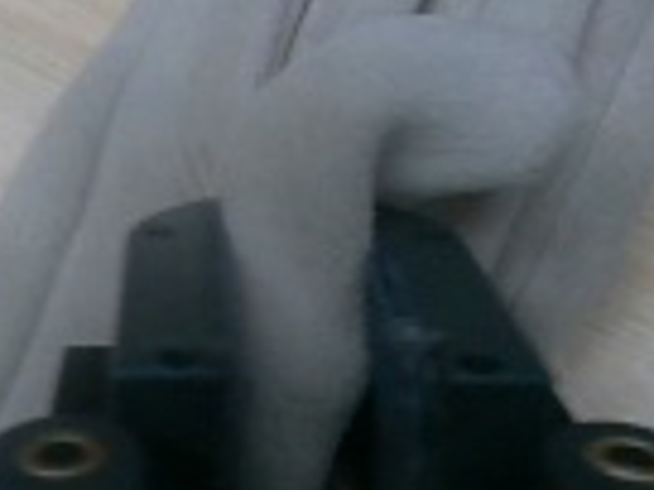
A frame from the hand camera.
Q: Estimate how far point (459, 132) lies from point (415, 45) in the physical scene.
A: Around 0.009 meters.
Q: What is the true 3D distance from point (276, 180) to point (608, 468)?
A: I'd say 0.037 meters.
Q: I'd like to know the distance between point (113, 257) and point (79, 266).
A: Best guess: 0.004 meters.
Q: depth of point (113, 257)
A: The depth is 0.104 meters.
Q: Is the gap between the camera and point (415, 45) smaller than 0.04 meters?
A: no
